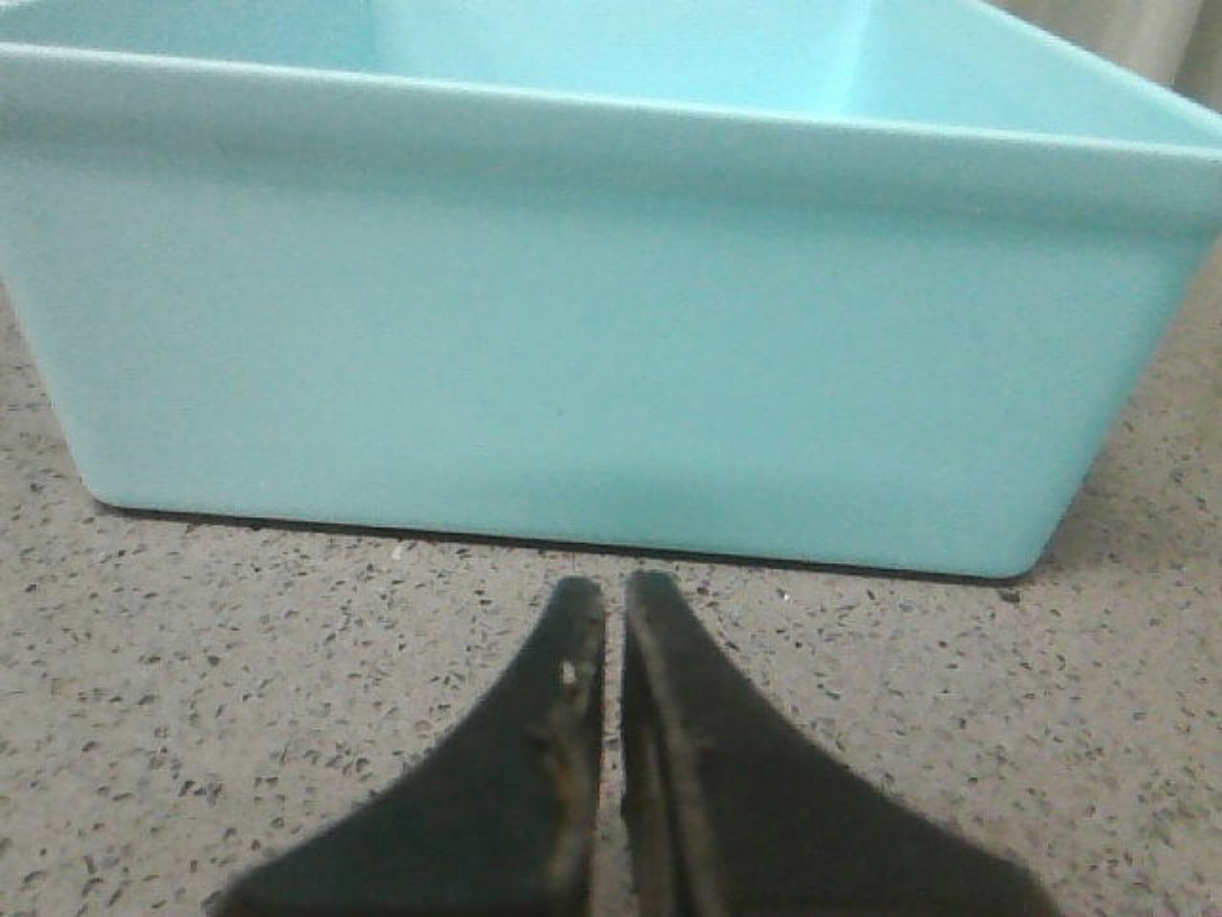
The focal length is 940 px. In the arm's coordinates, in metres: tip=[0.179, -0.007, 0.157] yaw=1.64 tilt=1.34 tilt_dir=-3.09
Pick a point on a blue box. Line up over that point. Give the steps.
Blue box: pixel (571, 323)
Where the gripper would land: below the picture
Offset right in the picture ≈ -0.008 m
Offset up in the picture ≈ 0.084 m
Picture right, in the arm's axes = (cos(yaw), sin(yaw)) = (cos(1.64), sin(1.64)) = (-0.069, 0.998)
Picture up, in the arm's axes = (-sin(yaw), cos(yaw)) = (-0.998, -0.069)
Move = offset right * picture right + offset up * picture up = -0.008 * (-0.069, 0.998) + 0.084 * (-0.998, -0.069) = (-0.083, -0.014) m
Target = tip + move = (0.179, -0.007) + (-0.083, -0.014) = (0.096, -0.021) m
Length of the move = sqrt((-0.083)^2 + (-0.014)^2) = 0.084 m
Lined up before the move (within 0.02 m)? 0.084 >= 0.02, so no
